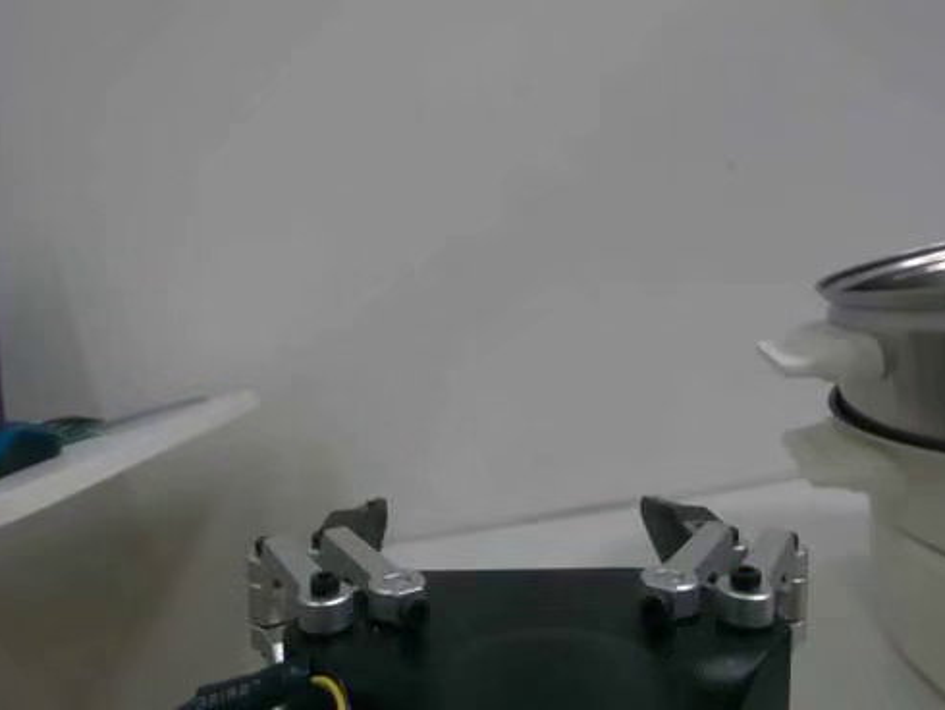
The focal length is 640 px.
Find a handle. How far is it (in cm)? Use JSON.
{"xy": [830, 354], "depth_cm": 31.9}
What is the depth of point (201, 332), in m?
0.744
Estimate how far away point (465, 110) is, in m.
0.657
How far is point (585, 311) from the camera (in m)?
0.667
